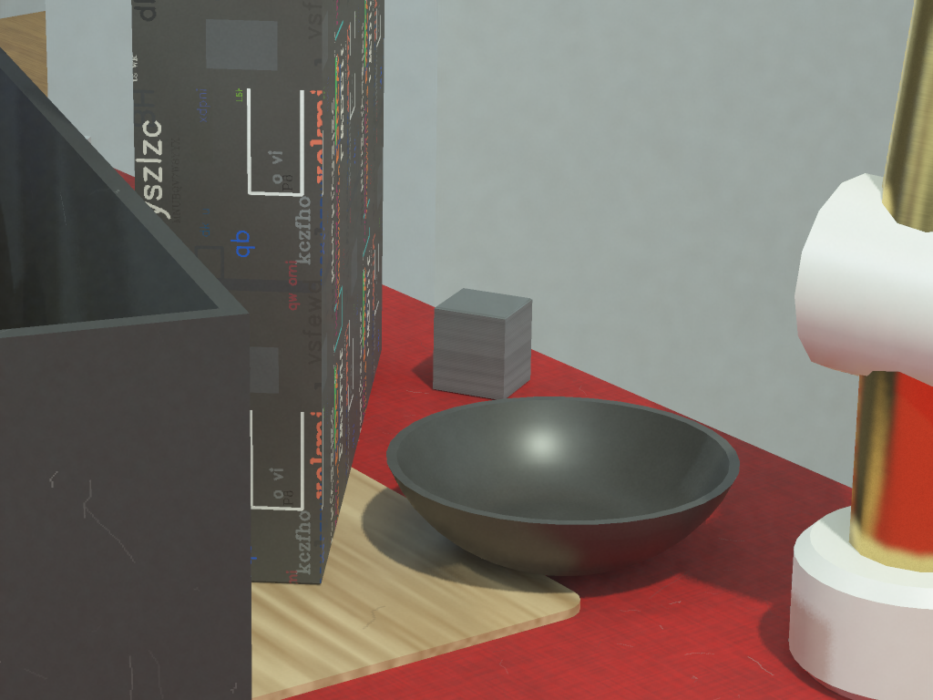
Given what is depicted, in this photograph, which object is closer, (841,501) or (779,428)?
(841,501)

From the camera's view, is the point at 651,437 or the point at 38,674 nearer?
the point at 38,674

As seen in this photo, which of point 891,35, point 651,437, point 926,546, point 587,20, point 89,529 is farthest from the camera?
point 891,35

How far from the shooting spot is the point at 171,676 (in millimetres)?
727

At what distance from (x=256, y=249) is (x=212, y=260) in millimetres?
12

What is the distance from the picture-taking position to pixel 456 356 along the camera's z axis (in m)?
1.009

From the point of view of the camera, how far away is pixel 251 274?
2.716ft

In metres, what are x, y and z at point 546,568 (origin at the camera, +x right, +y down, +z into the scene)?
(0.022, 0.061, 0.852)

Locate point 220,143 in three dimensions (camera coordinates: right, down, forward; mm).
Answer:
(-65, -55, 816)

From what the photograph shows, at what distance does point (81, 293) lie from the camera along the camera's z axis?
33.22 inches

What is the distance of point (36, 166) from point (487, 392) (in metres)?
0.193

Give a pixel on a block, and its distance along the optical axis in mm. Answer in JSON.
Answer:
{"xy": [482, 344], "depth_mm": 1004}

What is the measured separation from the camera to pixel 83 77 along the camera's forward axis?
10.113ft

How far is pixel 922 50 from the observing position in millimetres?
768

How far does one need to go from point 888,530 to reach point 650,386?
206.7 centimetres

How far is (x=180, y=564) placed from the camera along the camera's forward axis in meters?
0.719

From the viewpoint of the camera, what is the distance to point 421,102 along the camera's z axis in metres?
2.627

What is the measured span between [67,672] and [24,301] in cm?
22.5
